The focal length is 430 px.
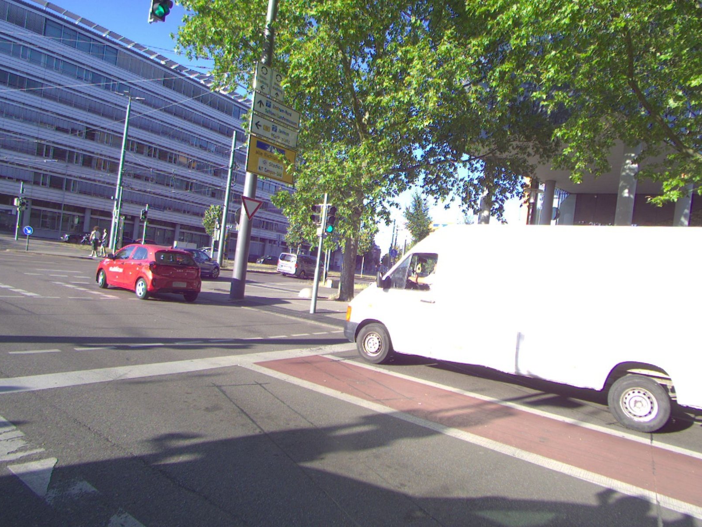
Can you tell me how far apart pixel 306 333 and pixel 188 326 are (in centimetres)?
249

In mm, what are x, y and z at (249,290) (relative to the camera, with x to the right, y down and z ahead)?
(-4414, 1136, 19291)

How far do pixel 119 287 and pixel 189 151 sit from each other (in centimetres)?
5825

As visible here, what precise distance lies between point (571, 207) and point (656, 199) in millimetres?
30416

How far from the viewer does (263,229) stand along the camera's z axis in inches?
3124

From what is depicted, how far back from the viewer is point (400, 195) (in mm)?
15140

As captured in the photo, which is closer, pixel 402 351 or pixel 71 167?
pixel 402 351

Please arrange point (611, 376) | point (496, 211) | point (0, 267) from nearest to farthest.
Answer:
point (611, 376)
point (0, 267)
point (496, 211)

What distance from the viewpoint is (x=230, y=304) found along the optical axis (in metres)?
14.1

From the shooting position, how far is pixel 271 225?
3185 inches

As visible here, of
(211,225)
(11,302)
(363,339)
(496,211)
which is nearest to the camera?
(363,339)

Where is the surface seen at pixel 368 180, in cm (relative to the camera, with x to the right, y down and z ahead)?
(67, -294, 1604)

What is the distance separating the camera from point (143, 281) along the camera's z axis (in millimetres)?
12107

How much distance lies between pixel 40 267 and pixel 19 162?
43308 mm

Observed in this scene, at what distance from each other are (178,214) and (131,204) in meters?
6.63

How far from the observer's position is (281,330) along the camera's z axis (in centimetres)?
1015

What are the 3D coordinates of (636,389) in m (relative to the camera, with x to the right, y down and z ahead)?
(3.62, 1.54, 5.23)

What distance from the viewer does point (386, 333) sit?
736 cm

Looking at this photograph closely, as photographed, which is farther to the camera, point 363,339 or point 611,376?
point 363,339

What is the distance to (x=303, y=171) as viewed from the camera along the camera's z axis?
1506 centimetres

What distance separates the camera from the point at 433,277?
7214 mm

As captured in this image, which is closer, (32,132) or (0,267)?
(0,267)

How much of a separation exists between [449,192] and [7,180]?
177 feet
